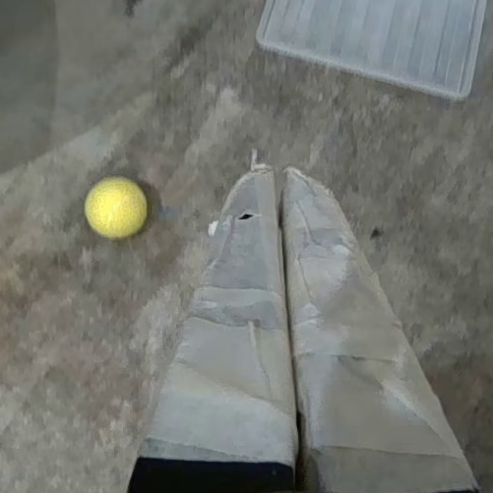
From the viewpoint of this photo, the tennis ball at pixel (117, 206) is 67.5 cm away.
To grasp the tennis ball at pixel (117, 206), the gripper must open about 6.6 cm.
